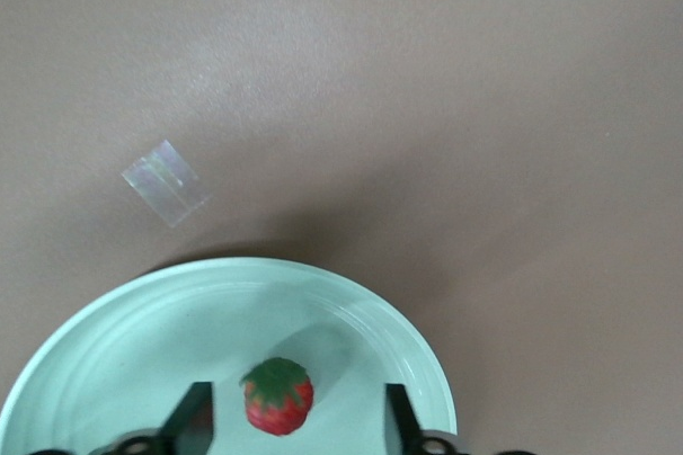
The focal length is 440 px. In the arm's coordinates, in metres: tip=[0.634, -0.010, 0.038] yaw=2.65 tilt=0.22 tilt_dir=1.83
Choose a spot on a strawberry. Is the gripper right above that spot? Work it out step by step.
Strawberry: at (278, 387)
Where the gripper would land: (291, 359)
Offset right in the picture ≈ -0.007 m
Offset up in the picture ≈ -0.007 m
Picture right, in the arm's axes = (cos(yaw), sin(yaw)) = (cos(2.65), sin(2.65)) = (-0.882, 0.472)
Picture up, in the arm's axes = (-sin(yaw), cos(yaw)) = (-0.472, -0.882)
Move = offset right × picture right + offset up × picture up = -0.007 × (-0.882, 0.472) + (-0.007) × (-0.472, -0.882) = (0.009, 0.003) m
Target = tip + move = (0.634, -0.010) + (0.009, 0.003) = (0.643, -0.007) m
Length of the move = √(0.009² + 0.003²) = 0.009 m
Lined up (within 0.02 m)? 0.009 < 0.02, so yes
